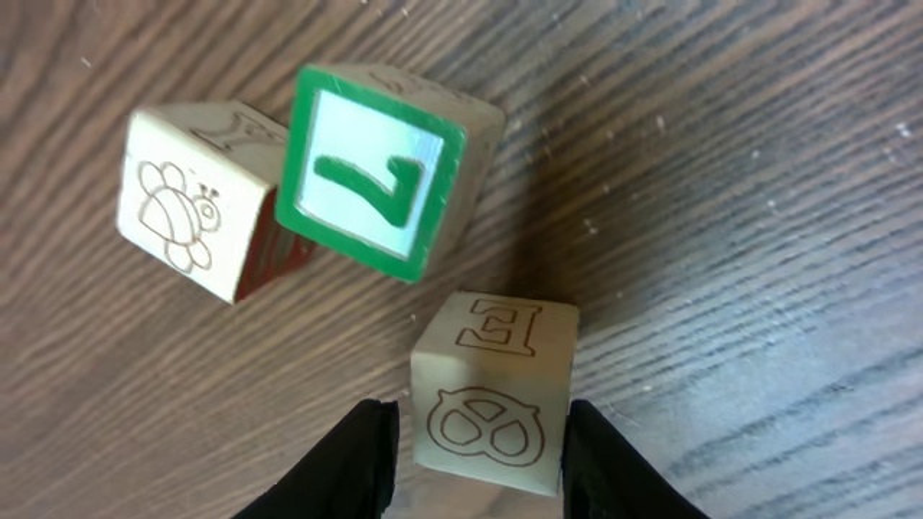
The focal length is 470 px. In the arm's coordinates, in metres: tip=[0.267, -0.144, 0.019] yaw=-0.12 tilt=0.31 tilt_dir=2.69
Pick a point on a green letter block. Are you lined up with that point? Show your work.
Green letter block: pixel (418, 216)
Where the gripper would land: (458, 426)
Gap right in the image ≈ -0.006 m
Gap up in the image ≈ 0.045 m
Image right, in the arm's axes = (cos(yaw), sin(yaw)) = (cos(-0.12), sin(-0.12)) = (0.993, -0.120)
Image up, in the arm's axes = (-sin(yaw), cos(yaw)) = (0.120, 0.993)
Move = gap right * image right + gap up * image up = -0.006 * (0.993, -0.120) + 0.045 * (0.120, 0.993) = (-0.001, 0.045) m
Goal = tip + move = (0.267, -0.144) + (-0.001, 0.045) = (0.266, -0.099) m
Length of the move = sqrt((-0.001)^2 + 0.045^2) = 0.045 m
Lined up (within 0.02 m)? 0.045 >= 0.02, so no
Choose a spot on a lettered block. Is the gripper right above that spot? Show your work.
Lettered block: pixel (495, 388)
Where the gripper would land: (458, 426)
Gap right in the image ≈ 0.008 m
Gap up in the image ≈ 0.011 m
Image right, in the arm's axes = (cos(yaw), sin(yaw)) = (cos(-0.12), sin(-0.12)) = (0.993, -0.120)
Image up, in the arm's axes = (-sin(yaw), cos(yaw)) = (0.120, 0.993)
Move = gap right * image right + gap up * image up = 0.008 * (0.993, -0.120) + 0.011 * (0.120, 0.993) = (0.009, 0.010) m
Goal = tip + move = (0.267, -0.144) + (0.009, 0.010) = (0.276, -0.134) m
Length of the move = sqrt(0.009^2 + 0.010^2) = 0.013 m
Lined up (within 0.02 m)? 0.013 < 0.02, so yes
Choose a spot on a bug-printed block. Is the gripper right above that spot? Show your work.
Bug-printed block: pixel (182, 209)
Where the gripper would land: (458, 426)
Gap right in the image ≈ -0.055 m
Gap up in the image ≈ 0.042 m
Image right, in the arm's axes = (cos(yaw), sin(yaw)) = (cos(-0.12), sin(-0.12)) = (0.993, -0.120)
Image up, in the arm's axes = (-sin(yaw), cos(yaw)) = (0.120, 0.993)
Move = gap right * image right + gap up * image up = -0.055 * (0.993, -0.120) + 0.042 * (0.120, 0.993) = (-0.050, 0.048) m
Goal = tip + move = (0.267, -0.144) + (-0.050, 0.048) = (0.217, -0.096) m
Length of the move = sqrt((-0.050)^2 + 0.048^2) = 0.069 m
Lined up (within 0.02 m)? 0.069 >= 0.02, so no
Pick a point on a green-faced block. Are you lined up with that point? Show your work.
Green-faced block: pixel (367, 170)
Where the gripper would land: (458, 426)
Gap right in the image ≈ -0.015 m
Gap up in the image ≈ 0.052 m
Image right, in the arm's axes = (cos(yaw), sin(yaw)) = (cos(-0.12), sin(-0.12)) = (0.993, -0.120)
Image up, in the arm's axes = (-sin(yaw), cos(yaw)) = (0.120, 0.993)
Move = gap right * image right + gap up * image up = -0.015 * (0.993, -0.120) + 0.052 * (0.120, 0.993) = (-0.009, 0.053) m
Goal = tip + move = (0.267, -0.144) + (-0.009, 0.053) = (0.258, -0.091) m
Length of the move = sqrt((-0.009)^2 + 0.053^2) = 0.054 m
Lined up (within 0.02 m)? 0.054 >= 0.02, so no
